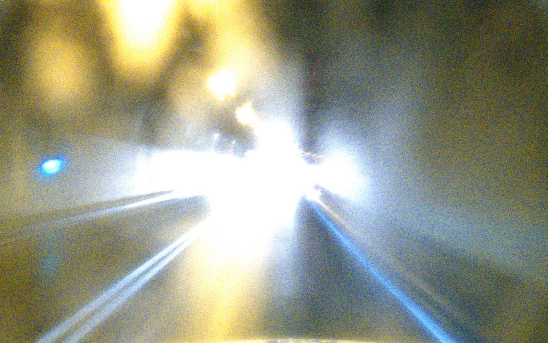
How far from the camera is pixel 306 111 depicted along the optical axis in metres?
29.6

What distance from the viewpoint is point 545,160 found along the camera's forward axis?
566 cm

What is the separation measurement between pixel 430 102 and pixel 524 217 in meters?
4.34

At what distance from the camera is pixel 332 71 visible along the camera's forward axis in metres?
17.4

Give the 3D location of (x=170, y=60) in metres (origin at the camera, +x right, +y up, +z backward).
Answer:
(-3.65, 3.48, -15.54)

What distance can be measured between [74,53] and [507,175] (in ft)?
39.3

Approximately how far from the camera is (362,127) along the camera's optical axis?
17792 millimetres

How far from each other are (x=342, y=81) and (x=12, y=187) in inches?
467

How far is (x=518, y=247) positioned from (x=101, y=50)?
12.4 meters

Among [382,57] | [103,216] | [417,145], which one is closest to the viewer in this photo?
[417,145]

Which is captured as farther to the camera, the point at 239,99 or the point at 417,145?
the point at 239,99

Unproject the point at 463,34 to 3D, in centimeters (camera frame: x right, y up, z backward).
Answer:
(308, 212, -767)

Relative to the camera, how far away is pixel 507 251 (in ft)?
20.8

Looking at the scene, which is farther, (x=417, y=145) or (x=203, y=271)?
(x=417, y=145)

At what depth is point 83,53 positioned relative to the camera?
13856 mm

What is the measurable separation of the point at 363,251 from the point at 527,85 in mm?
4019

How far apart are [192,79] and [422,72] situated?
1129 centimetres

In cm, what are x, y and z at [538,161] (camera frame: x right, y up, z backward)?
(330, 9, -584)

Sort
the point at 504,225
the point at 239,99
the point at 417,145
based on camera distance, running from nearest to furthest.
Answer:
the point at 504,225, the point at 417,145, the point at 239,99

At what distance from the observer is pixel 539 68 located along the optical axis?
5.77 meters

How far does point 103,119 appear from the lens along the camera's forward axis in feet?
60.4

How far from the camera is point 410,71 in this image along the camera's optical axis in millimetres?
10647

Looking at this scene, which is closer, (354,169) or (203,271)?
(203,271)
